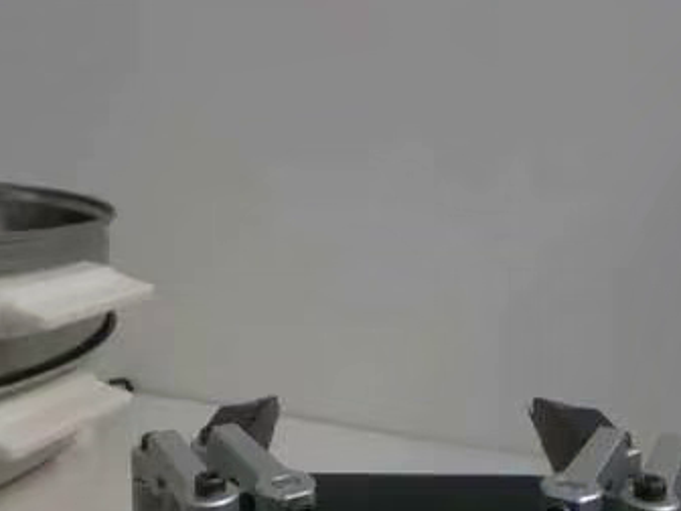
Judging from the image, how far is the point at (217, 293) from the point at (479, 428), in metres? 0.289 m
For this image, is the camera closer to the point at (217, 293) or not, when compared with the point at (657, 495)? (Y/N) N
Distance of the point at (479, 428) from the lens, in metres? 0.639 m
